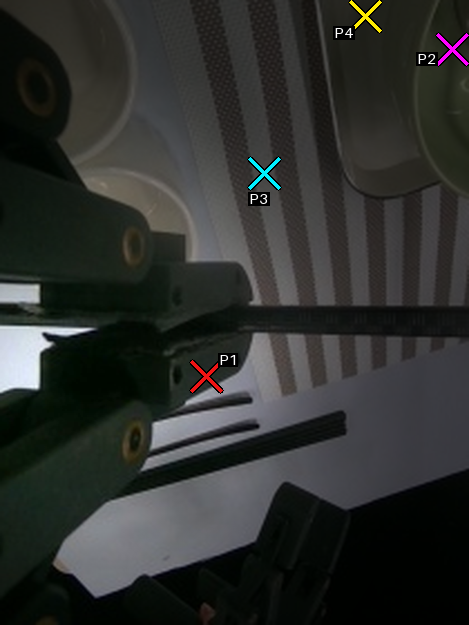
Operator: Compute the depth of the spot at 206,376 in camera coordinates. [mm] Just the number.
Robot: 90
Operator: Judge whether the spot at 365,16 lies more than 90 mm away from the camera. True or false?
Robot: true
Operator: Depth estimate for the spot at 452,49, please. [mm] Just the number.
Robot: 201
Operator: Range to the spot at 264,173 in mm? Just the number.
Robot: 236
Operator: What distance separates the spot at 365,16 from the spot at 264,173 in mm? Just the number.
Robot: 81
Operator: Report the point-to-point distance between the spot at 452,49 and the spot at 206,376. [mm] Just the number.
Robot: 196
